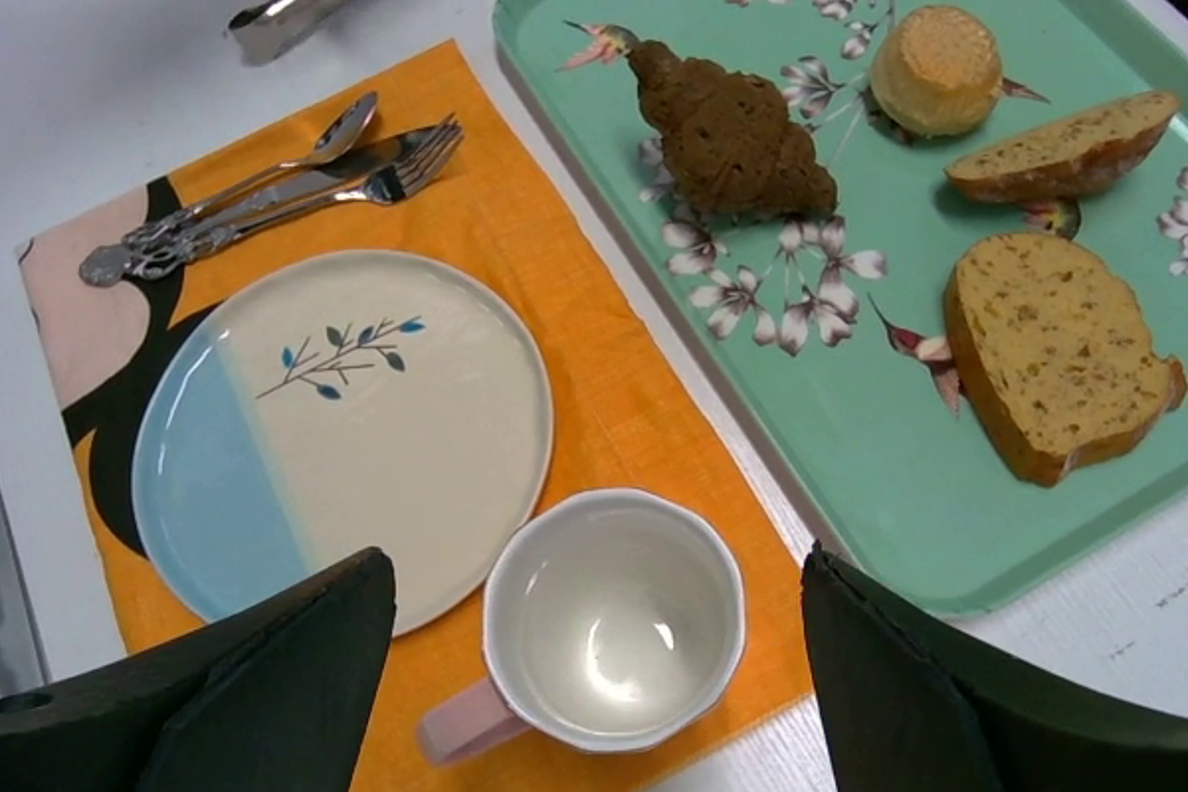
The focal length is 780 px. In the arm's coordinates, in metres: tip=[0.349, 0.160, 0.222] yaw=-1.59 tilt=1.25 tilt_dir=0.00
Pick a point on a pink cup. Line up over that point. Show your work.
Pink cup: pixel (614, 594)
Going straight down, the gripper lands at: (642, 682)
Offset right in the image ≈ -0.011 m
Offset up in the image ≈ 0.034 m
Image right, in the arm's axes = (cos(yaw), sin(yaw)) = (cos(-1.59), sin(-1.59)) = (-0.019, -1.000)
Image up, in the arm's axes = (-sin(yaw), cos(yaw)) = (1.000, -0.019)
Move = offset right · image right + offset up · image up = -0.011 · (-0.019, -1.000) + 0.034 · (1.000, -0.019) = (0.034, 0.010) m
Target = tip + move = (0.349, 0.160) + (0.034, 0.010) = (0.383, 0.170) m
Distance to move = √(0.034² + 0.010²) = 0.035 m
Lined up already (within 0.02 m)? 0.035 ≥ 0.02, so no
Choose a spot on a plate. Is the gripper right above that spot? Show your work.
Plate: pixel (355, 402)
Going straight down, the gripper lands at: (642, 682)
Offset right in the image ≈ -0.145 m
Offset up in the image ≈ 0.137 m
Image right, in the arm's axes = (cos(yaw), sin(yaw)) = (cos(-1.59), sin(-1.59)) = (-0.019, -1.000)
Image up, in the arm's axes = (-sin(yaw), cos(yaw)) = (1.000, -0.019)
Move = offset right · image right + offset up · image up = -0.145 · (-0.019, -1.000) + 0.137 · (1.000, -0.019) = (0.140, 0.142) m
Target = tip + move = (0.349, 0.160) + (0.140, 0.142) = (0.489, 0.302) m
Distance to move = √(0.140² + 0.142²) = 0.199 m
Lined up (within 0.02 m)? 0.199 ≥ 0.02, so no
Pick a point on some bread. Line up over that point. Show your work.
Bread: pixel (1062, 373)
Going straight down, the gripper lands at: (642, 682)
Offset right in the image ≈ 0.190 m
Offset up in the image ≈ 0.133 m
Image right, in the arm's axes = (cos(yaw), sin(yaw)) = (cos(-1.59), sin(-1.59)) = (-0.019, -1.000)
Image up, in the arm's axes = (-sin(yaw), cos(yaw)) = (1.000, -0.019)
Move = offset right · image right + offset up · image up = 0.190 · (-0.019, -1.000) + 0.133 · (1.000, -0.019) = (0.129, -0.193) m
Target = tip + move = (0.349, 0.160) + (0.129, -0.193) = (0.478, -0.033) m
Distance to move = √(0.129² + (-0.193)²) = 0.232 m
Lined up already (within 0.02 m)? 0.232 ≥ 0.02, so no
